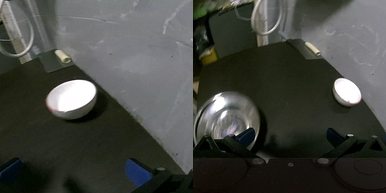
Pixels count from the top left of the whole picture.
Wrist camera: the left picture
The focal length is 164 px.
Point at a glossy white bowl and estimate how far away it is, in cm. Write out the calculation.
Pixel: (72, 99)
Endpoints: (46, 105), (97, 94)
Span in the image = √((97 − 46)² + (105 − 94)²) = 52 px
Actual span ≈ 8.4 cm
Depth = focal length × actual span ÷ span in the image = 164 × 8.4 ÷ 52 = 26.5 cm
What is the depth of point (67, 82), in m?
0.295
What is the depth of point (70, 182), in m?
0.197
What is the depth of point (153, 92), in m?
0.177
